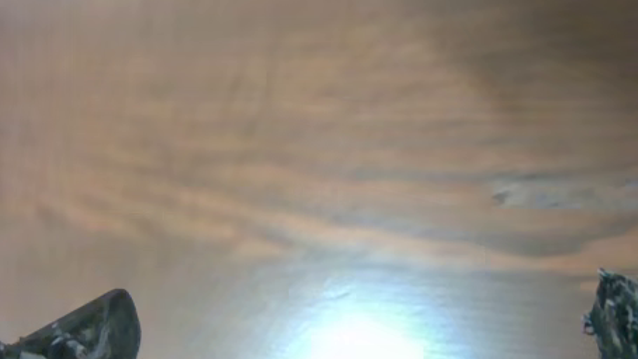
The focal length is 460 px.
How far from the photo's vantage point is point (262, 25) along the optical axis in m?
0.270

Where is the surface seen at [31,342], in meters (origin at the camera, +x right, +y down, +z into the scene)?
(-0.044, 0.025, 0.073)

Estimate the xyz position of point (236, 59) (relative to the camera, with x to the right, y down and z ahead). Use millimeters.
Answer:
(-49, -72, 277)

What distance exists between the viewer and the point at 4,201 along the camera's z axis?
1.146 feet

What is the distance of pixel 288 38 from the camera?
26.4 centimetres

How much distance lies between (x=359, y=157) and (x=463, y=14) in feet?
0.300

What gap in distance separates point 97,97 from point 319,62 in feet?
0.533

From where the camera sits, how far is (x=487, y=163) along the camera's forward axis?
0.220m

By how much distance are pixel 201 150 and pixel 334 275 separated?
112mm

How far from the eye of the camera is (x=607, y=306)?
0.085 m

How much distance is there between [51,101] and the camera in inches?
13.15

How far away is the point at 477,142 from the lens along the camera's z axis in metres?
0.222

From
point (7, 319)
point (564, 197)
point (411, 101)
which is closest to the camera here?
point (564, 197)

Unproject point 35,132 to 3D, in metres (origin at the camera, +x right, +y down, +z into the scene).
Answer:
(-0.202, -0.034, 0.339)

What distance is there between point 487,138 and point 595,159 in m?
0.050

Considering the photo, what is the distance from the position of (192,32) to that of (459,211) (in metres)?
0.195

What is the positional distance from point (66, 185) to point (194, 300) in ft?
0.418

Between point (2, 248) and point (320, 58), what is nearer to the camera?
point (320, 58)

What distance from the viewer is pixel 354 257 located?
24.6 cm

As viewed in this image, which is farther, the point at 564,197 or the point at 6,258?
the point at 6,258

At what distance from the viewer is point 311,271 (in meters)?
0.256

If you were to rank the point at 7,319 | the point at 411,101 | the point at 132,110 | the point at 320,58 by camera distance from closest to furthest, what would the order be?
the point at 411,101, the point at 320,58, the point at 132,110, the point at 7,319

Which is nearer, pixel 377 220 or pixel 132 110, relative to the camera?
pixel 377 220
